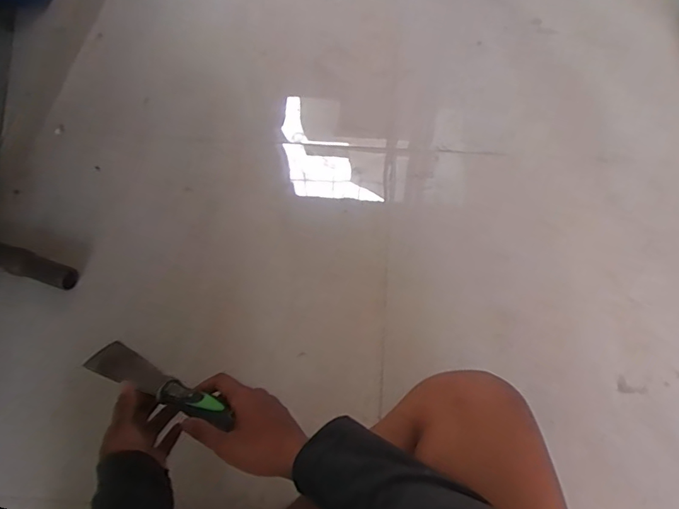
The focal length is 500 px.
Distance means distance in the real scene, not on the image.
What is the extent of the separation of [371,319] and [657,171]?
0.598 m

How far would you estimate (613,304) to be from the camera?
2.420ft

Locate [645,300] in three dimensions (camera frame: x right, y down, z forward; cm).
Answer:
(46.0, 7.0, 73.8)

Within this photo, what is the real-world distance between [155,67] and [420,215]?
64.4cm

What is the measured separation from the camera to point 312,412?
0.677 metres

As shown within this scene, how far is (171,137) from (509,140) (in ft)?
2.218

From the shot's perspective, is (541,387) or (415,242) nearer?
(541,387)

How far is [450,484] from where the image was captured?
0.412 meters

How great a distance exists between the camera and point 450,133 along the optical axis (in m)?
0.940

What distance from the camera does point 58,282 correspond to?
0.763 meters

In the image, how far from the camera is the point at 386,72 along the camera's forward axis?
3.379 feet

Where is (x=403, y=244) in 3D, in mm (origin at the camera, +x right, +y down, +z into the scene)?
(103, -17, 804)

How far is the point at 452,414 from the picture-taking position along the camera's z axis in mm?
468

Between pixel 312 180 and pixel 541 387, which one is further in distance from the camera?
pixel 312 180

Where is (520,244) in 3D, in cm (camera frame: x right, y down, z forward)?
(29.4, -1.6, 80.4)

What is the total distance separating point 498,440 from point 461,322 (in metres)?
0.297

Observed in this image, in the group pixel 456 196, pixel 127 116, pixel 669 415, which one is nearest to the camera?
pixel 669 415

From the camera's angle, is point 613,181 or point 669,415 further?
point 613,181

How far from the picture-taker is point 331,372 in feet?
2.297

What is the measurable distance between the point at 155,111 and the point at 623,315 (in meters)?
0.920

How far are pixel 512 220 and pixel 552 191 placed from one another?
10.2 centimetres

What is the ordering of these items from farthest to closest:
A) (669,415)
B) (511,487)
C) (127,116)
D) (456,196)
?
(127,116) → (456,196) → (669,415) → (511,487)

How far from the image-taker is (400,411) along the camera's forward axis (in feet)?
1.705
